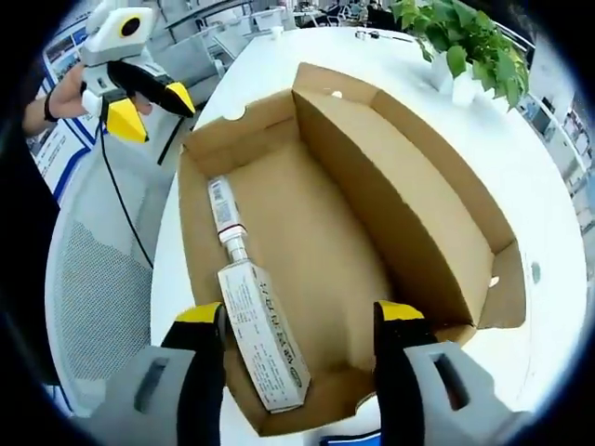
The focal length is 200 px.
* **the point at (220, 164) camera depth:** 24 centimetres
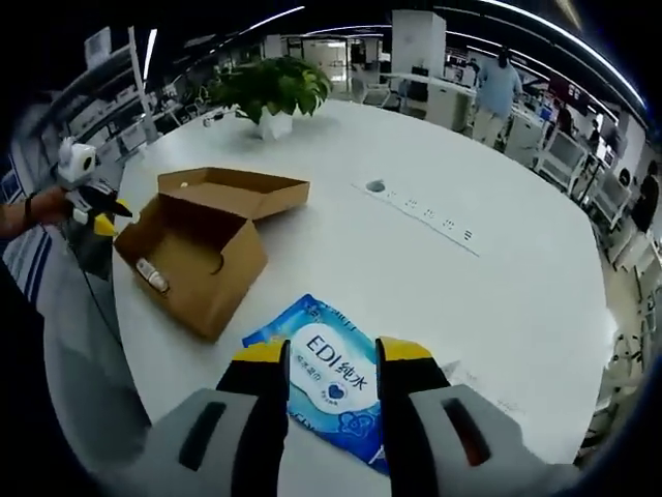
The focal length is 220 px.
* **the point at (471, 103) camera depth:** 207 centimetres
